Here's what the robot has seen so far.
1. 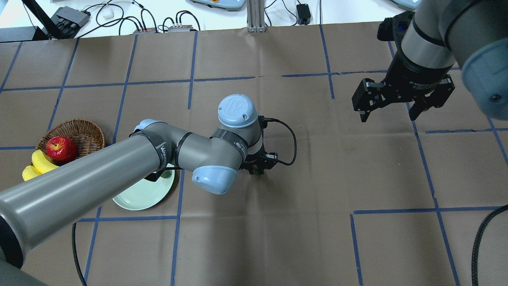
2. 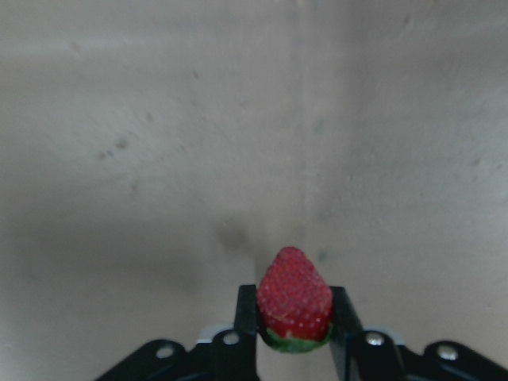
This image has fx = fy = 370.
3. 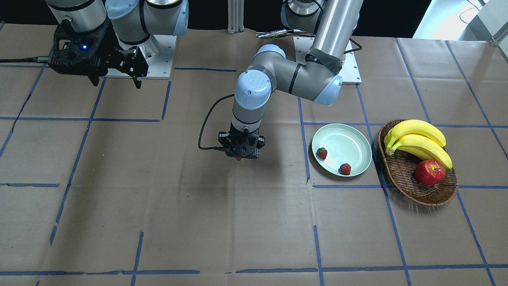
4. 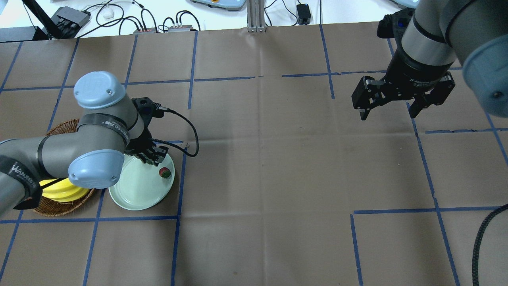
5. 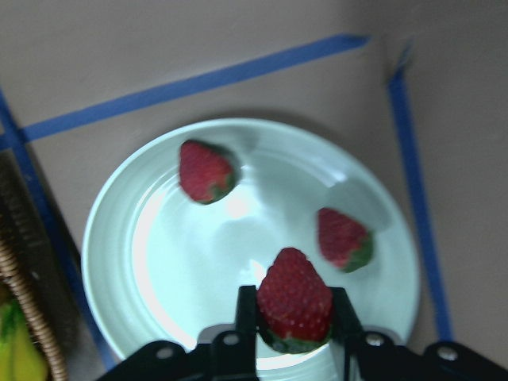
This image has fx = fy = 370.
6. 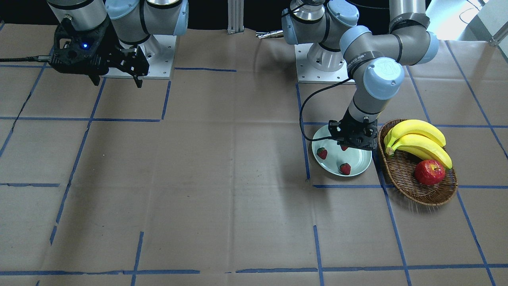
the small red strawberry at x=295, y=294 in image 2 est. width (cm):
3
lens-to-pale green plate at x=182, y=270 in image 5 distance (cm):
24
